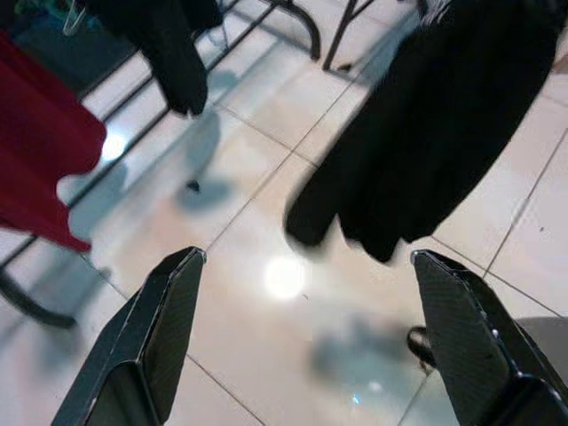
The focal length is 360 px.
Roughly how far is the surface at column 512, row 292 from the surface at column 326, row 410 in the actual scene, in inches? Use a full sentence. The distance from the surface at column 512, row 292 to the surface at column 326, row 410 is 18.3 in.
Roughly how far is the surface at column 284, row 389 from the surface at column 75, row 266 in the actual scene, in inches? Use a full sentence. The distance from the surface at column 284, row 389 to the surface at column 75, row 266 is 21.9 in.
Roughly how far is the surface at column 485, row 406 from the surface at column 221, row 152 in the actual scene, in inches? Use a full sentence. The distance from the surface at column 485, row 406 to the surface at column 221, row 152 is 36.0 in.
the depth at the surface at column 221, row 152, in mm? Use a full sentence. From the viewpoint of this photo, the surface at column 221, row 152 is 941 mm away.
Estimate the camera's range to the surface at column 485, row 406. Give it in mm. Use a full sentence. Looking through the camera, the surface at column 485, row 406 is about 71 mm away.
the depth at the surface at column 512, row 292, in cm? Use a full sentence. The surface at column 512, row 292 is at a depth of 76.0 cm.
